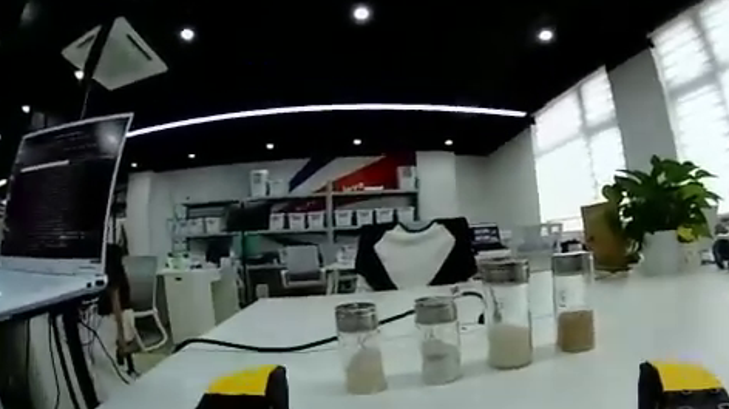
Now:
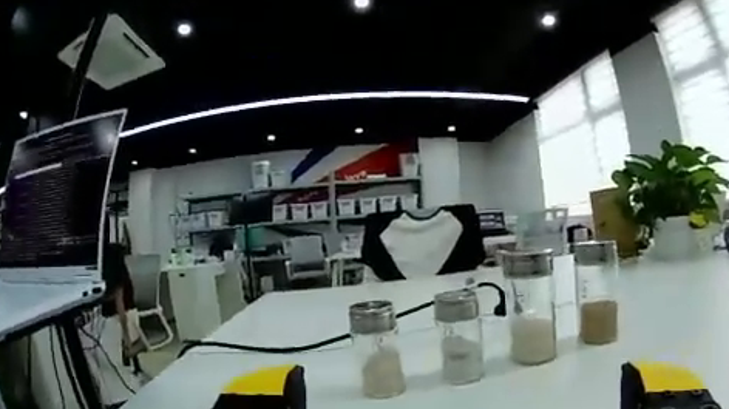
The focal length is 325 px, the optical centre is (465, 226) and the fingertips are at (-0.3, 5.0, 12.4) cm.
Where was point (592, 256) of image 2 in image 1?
[568, 267]
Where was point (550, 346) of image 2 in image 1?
[526, 352]
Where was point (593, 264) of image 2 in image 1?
[570, 274]
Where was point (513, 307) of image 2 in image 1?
[492, 315]
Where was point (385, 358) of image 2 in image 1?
[367, 358]
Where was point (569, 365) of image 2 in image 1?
[546, 370]
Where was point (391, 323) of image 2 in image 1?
[373, 323]
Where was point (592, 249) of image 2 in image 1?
[568, 259]
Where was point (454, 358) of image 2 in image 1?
[432, 359]
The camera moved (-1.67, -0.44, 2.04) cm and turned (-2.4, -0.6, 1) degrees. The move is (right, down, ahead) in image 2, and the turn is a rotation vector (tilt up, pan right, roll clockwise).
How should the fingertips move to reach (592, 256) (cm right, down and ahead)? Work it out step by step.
Match in image 1: (568, 267)
Lens distortion: too large to triangulate
Depth by eye ~ 34.9 cm
Right of the camera ~ 14.4 cm
Down from the camera ~ 3.5 cm
Offset = (right, down, depth) - fingertips = (14.4, 3.5, 34.9) - (-0.3, 5.0, 12.4) = (14.7, -1.5, 22.5) cm
If I closed now, would that point be between the fingertips? no
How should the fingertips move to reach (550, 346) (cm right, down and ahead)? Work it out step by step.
Match in image 1: (526, 352)
Lens distortion: too large to triangulate
Depth by eye ~ 32.9 cm
Right of the camera ~ 9.3 cm
Down from the camera ~ 13.2 cm
Offset = (right, down, depth) - fingertips = (9.3, 13.2, 32.9) - (-0.3, 5.0, 12.4) = (9.6, 8.2, 20.5) cm
If I closed now, would that point be between the fingertips? no
